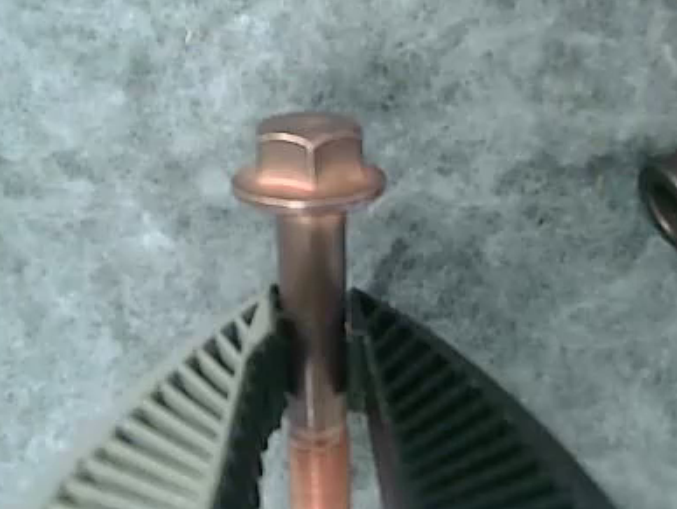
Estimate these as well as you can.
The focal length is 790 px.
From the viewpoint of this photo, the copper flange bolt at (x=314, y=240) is 11.4 cm away.
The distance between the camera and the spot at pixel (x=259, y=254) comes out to 13.2 cm.
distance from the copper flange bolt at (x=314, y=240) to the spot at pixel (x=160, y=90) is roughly 3.8 cm
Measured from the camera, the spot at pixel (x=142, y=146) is 13.0 cm away.
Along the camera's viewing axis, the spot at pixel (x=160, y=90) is 12.8 cm out.
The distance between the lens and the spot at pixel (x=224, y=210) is 13.1 cm.
